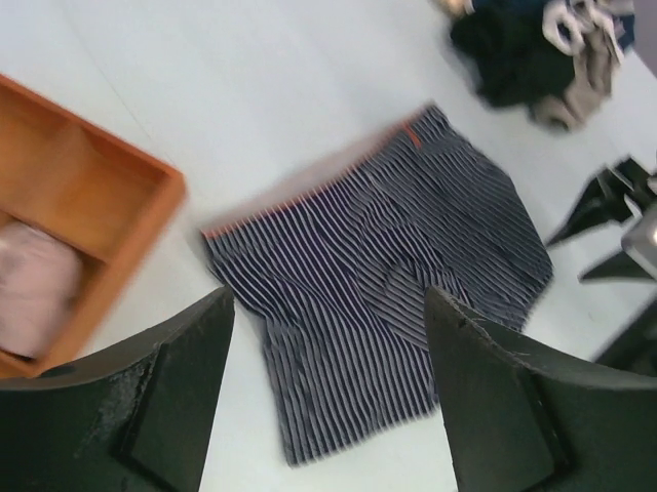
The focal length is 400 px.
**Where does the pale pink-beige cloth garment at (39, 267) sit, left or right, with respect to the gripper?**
Left

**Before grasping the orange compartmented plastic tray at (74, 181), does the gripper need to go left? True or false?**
True

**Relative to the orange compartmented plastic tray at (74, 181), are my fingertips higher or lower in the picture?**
Lower

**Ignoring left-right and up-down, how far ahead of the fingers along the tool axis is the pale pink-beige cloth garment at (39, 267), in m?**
About 0.09 m

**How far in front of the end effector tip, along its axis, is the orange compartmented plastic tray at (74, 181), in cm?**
About 18 cm

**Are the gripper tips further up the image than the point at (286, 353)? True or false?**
True

